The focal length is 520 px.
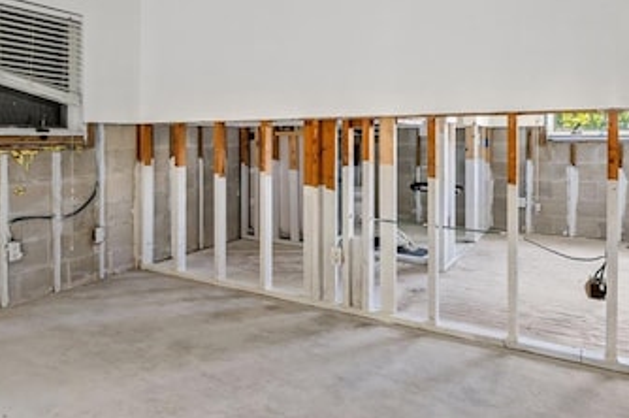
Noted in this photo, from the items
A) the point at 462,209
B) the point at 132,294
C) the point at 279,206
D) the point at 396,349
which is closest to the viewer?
the point at 396,349

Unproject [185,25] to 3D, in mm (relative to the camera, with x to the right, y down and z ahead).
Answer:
(-1066, -1513, 3994)

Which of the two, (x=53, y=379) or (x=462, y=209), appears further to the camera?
(x=462, y=209)

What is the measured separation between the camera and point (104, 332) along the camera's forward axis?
3.10 metres

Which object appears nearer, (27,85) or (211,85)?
(27,85)

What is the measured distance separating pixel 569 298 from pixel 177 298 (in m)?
2.92

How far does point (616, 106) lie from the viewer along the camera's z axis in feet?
9.40

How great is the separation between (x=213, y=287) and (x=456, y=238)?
3.52m

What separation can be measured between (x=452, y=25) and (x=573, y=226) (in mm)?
4675

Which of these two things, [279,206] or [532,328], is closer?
[532,328]

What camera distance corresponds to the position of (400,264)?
518cm

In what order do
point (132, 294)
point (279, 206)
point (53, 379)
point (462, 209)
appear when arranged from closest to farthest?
point (53, 379) < point (132, 294) < point (279, 206) < point (462, 209)

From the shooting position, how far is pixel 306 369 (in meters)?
2.83

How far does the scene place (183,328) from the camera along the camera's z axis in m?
3.26

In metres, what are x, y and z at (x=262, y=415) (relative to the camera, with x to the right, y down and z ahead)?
(-0.25, 0.88, 2.36)

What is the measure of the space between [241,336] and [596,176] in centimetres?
539

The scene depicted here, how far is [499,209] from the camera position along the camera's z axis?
751 cm

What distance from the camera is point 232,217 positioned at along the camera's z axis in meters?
5.81

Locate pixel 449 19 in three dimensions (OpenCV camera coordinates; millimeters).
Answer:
(776, -1137, 3142)

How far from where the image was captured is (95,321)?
3.27 m

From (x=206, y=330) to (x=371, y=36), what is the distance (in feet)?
7.02

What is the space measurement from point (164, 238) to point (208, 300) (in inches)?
47.6

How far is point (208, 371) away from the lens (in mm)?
2716
